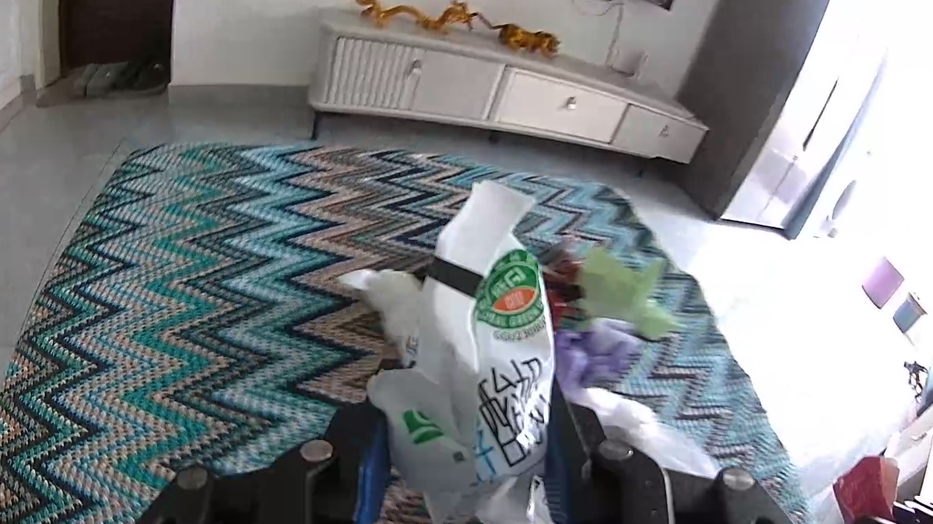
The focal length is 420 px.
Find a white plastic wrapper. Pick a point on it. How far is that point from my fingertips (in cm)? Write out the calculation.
Where the fingertips would meet: pixel (465, 369), depth ≈ 13.1 cm
White plastic wrapper: pixel (466, 409), depth ≈ 8.7 cm
Ahead = object depth - fingertip depth = 8.7 - 13.1 = -4.4 cm
Right of the fingertips ≈ 0.0 cm
Down from the fingertips ≈ -0.3 cm
Distance = sqrt(ahead^2 + right^2 + down^2) = sqrt((-4.4)^2 + 0.0^2 + (-0.3)^2) = 4.4 cm
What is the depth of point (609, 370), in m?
0.251
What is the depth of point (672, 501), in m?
0.063
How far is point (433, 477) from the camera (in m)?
0.087
